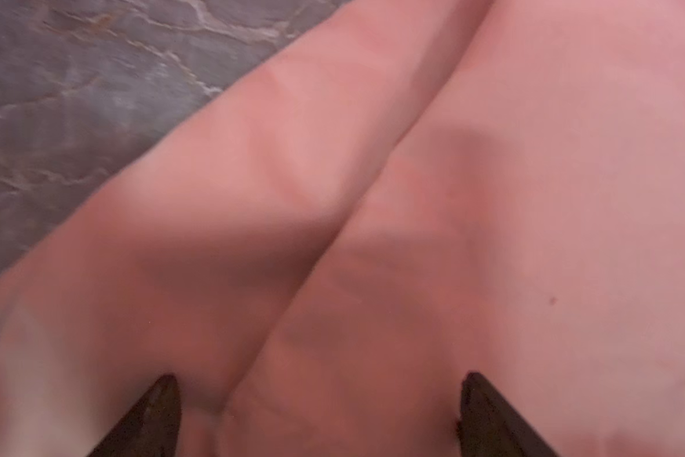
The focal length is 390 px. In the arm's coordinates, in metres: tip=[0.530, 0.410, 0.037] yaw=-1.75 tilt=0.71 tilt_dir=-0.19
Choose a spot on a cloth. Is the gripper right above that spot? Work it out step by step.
Cloth: pixel (659, 146)
Going straight down, the gripper lands at: (308, 388)
Offset right in the picture ~ 0.101 m
Offset up in the picture ~ 0.061 m
Picture right, in the arm's axes = (cos(yaw), sin(yaw)) = (cos(-1.75), sin(-1.75)) = (-0.178, -0.984)
Picture up, in the arm's axes = (-sin(yaw), cos(yaw)) = (0.984, -0.178)
Move = offset right * picture right + offset up * picture up = 0.101 * (-0.178, -0.984) + 0.061 * (0.984, -0.178) = (0.042, -0.110) m
Target = tip + move = (0.530, 0.410) + (0.042, -0.110) = (0.572, 0.300) m
Distance to move = sqrt(0.042**2 + (-0.110)**2) = 0.118 m
Lined up (within 0.02 m)? 0.118 >= 0.02, so no
